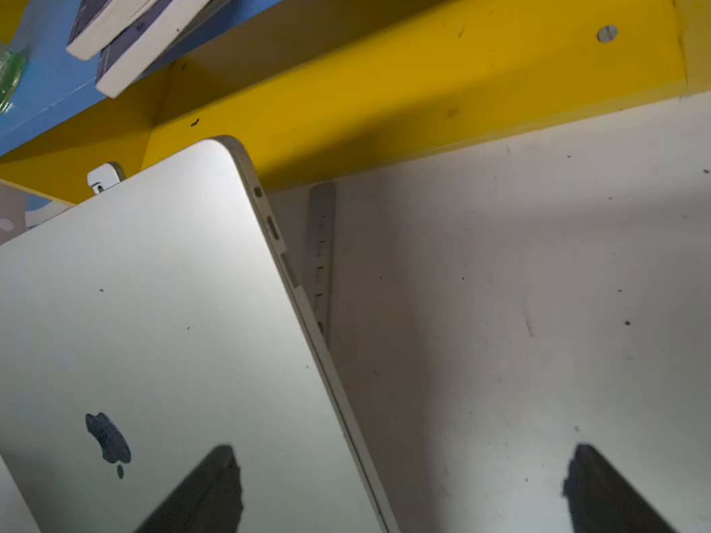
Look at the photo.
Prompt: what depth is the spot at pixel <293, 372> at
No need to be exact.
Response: 7 inches

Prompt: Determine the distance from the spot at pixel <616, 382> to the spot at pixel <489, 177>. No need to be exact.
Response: 5 inches

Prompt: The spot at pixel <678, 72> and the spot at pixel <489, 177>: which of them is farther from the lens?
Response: the spot at pixel <489, 177>

